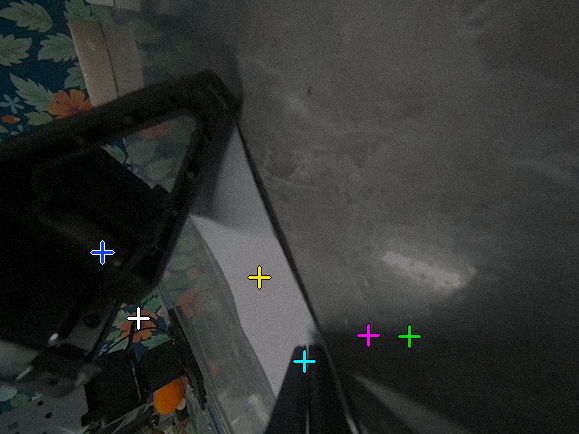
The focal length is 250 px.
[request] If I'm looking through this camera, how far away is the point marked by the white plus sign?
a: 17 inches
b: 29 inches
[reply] b
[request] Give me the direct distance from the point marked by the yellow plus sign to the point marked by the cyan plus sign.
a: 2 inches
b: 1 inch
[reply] a
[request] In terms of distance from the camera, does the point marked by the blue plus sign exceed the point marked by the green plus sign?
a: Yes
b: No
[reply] a
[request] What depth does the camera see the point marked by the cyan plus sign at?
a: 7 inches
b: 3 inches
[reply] b
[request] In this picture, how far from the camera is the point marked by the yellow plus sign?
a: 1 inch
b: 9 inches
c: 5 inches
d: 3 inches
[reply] c
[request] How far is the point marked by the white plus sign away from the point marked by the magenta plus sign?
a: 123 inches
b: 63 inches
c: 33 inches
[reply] c
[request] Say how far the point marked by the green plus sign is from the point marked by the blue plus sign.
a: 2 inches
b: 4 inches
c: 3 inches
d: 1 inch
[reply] b
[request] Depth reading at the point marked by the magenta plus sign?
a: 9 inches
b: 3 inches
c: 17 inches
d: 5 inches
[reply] b
